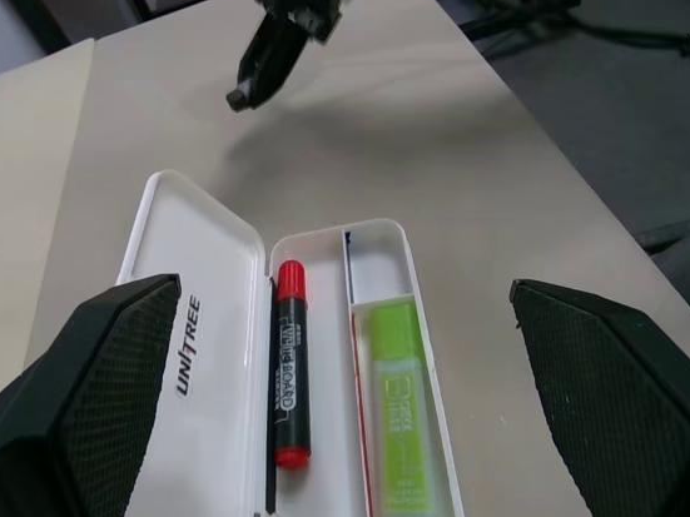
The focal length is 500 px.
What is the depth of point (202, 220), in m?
0.26
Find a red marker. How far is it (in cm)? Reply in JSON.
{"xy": [293, 445], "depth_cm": 22.3}
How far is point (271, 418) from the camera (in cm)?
23.6
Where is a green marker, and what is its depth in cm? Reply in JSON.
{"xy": [396, 344], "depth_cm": 25.1}
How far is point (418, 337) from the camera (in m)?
0.25
